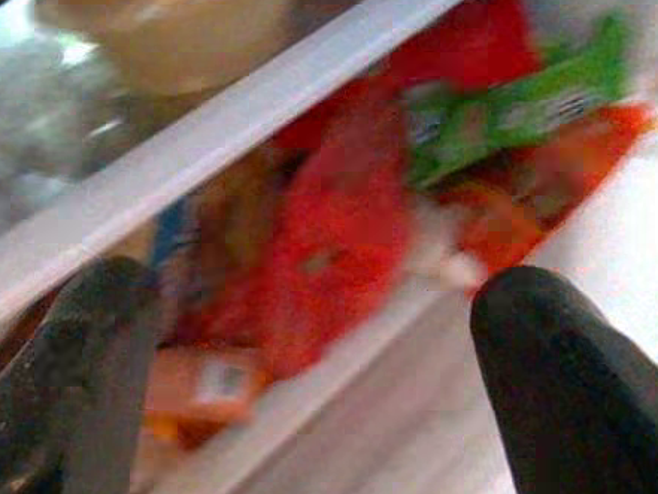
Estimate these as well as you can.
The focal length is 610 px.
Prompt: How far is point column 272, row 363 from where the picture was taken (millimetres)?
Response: 302 millimetres

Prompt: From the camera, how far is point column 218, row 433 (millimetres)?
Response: 288 millimetres

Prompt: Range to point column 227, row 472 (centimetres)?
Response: 28.8 centimetres

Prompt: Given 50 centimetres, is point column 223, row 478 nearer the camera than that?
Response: yes

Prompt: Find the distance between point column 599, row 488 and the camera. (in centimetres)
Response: 6.9 centimetres

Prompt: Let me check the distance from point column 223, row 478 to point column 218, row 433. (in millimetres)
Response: 22 millimetres

